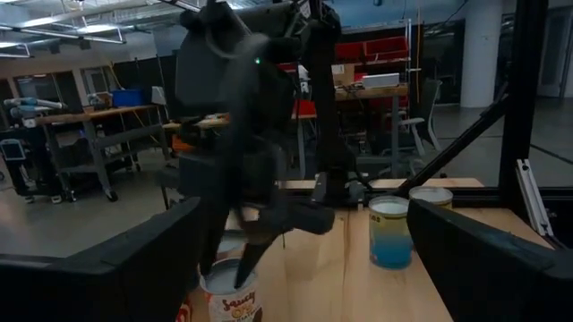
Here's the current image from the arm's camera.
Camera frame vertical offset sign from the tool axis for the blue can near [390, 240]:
Down.
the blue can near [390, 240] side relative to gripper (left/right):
Right.
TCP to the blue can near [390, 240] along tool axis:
282 mm.
